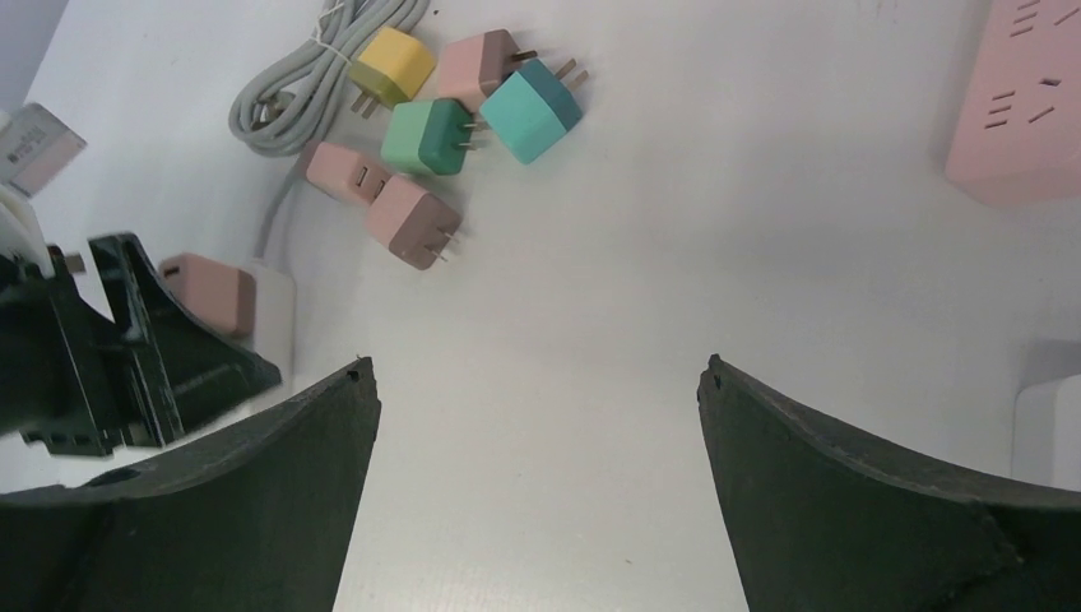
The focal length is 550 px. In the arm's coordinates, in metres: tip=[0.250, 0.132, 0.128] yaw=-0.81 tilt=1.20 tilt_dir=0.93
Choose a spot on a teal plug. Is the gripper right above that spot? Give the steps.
Teal plug: at (530, 111)
Spot straight below the gripper: (641, 407)
Offset right in the image ≈ -0.050 m
Offset up in the image ≈ 0.161 m
Image right, in the arm's axes = (cos(yaw), sin(yaw)) = (cos(-0.81), sin(-0.81)) = (0.689, -0.724)
Image up, in the arm's axes = (-sin(yaw), cos(yaw)) = (0.724, 0.689)
Move = offset right × image right + offset up × image up = -0.050 × (0.689, -0.724) + 0.161 × (0.724, 0.689) = (0.082, 0.147) m
Goal = tip + move = (0.250, 0.132) + (0.082, 0.147) = (0.332, 0.279) m
Length of the move = √(0.082² + 0.147²) = 0.168 m
Lined up (within 0.02 m)? 0.168 ≥ 0.02, so no
